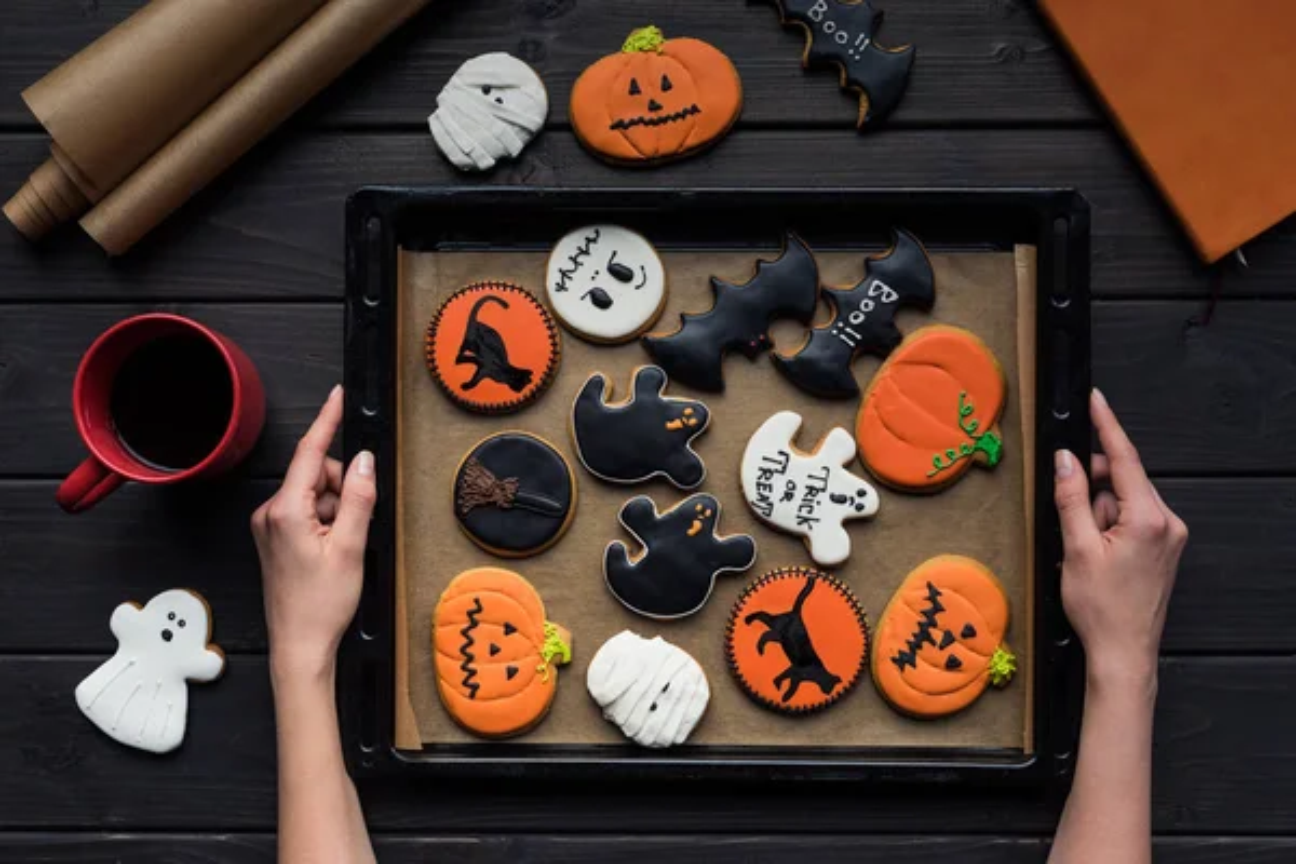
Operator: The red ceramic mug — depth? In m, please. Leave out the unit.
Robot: 1.03
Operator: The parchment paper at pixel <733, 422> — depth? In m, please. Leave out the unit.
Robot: 1.05
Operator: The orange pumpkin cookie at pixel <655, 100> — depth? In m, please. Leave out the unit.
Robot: 1.05
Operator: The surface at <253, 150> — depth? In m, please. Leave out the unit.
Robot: 1.07
